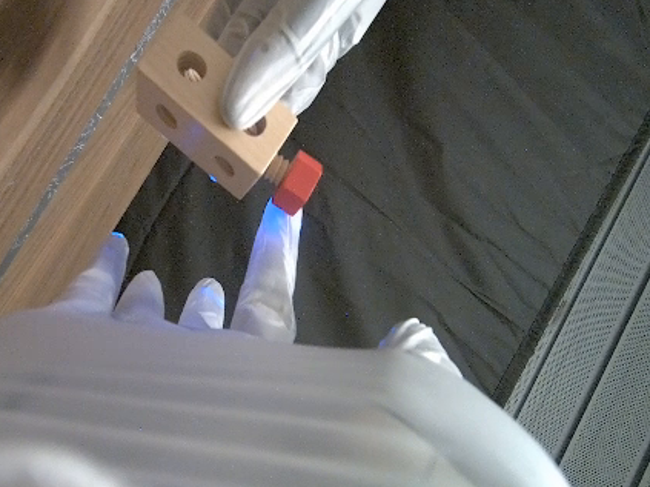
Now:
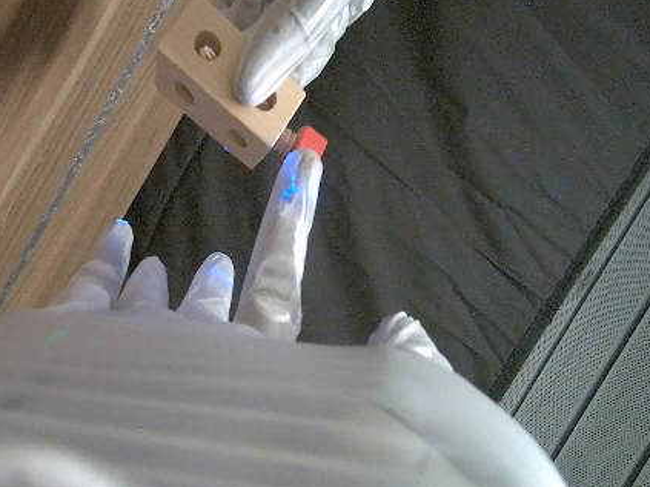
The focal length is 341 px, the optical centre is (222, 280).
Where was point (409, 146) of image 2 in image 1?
[389, 180]
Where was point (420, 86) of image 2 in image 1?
[397, 124]
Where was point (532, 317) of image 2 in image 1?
[515, 348]
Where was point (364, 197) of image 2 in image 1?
[347, 229]
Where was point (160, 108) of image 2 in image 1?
[143, 136]
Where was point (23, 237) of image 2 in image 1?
out of view
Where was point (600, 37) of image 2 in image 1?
[558, 85]
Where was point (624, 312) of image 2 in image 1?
[598, 343]
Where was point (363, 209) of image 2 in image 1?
[346, 241]
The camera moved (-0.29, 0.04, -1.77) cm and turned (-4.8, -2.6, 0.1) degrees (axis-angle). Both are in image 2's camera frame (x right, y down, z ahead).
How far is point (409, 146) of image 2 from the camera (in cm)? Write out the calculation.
Same point in image 1: (389, 180)
Lens distortion: small, but non-square pixels can throw off triangulation
Estimated depth ≈ 64.5 cm
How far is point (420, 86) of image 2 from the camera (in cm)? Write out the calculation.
Same point in image 1: (397, 124)
Lens distortion: small, but non-square pixels can throw off triangulation
Estimated depth ≈ 63.9 cm
